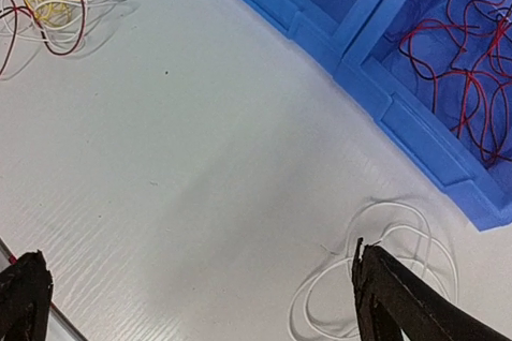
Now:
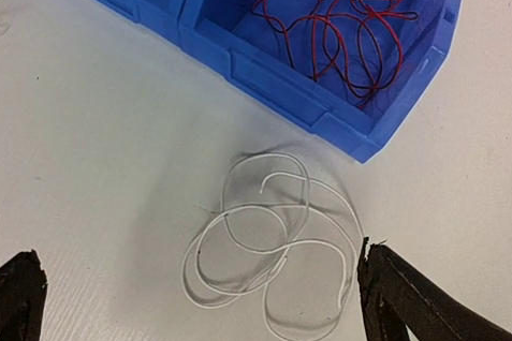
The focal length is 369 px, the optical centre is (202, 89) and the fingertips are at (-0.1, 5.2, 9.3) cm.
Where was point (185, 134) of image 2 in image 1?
[319, 166]
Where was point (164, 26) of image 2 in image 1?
[324, 52]
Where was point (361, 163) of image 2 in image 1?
[478, 230]
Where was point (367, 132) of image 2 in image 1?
[500, 206]
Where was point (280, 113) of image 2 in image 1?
[420, 166]
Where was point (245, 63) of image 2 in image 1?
[402, 111]
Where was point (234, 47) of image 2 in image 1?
[397, 94]
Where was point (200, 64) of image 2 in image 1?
[342, 95]
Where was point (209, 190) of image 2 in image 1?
[333, 230]
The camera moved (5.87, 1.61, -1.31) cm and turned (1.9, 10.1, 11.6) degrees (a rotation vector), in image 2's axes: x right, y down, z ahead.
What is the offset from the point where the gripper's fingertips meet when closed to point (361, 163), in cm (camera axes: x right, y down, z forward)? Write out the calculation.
Same point in image 1: (478, 230)
Lens distortion: too large to triangulate
Depth by eye ≈ 22.6 cm
Right of the camera ≈ 10.5 cm
Down from the camera ≈ 4.9 cm
From the fingertips = (right, down, depth) − fingertips = (10.5, 4.9, 22.6) − (-0.1, 5.2, 9.3) = (10.6, -0.3, 13.3) cm
Would the fingertips close on that exact spot? no
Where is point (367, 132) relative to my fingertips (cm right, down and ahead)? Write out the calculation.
Same point in image 1: (500, 206)
Lens distortion: too large to triangulate
Depth by eye ≈ 20.2 cm
Right of the camera ≈ 9.7 cm
Down from the camera ≈ 2.5 cm
From the fingertips = (right, down, depth) − fingertips = (9.7, 2.5, 20.2) − (-0.1, 5.2, 9.3) = (9.8, -2.7, 10.9) cm
Would the fingertips close on that exact spot? no
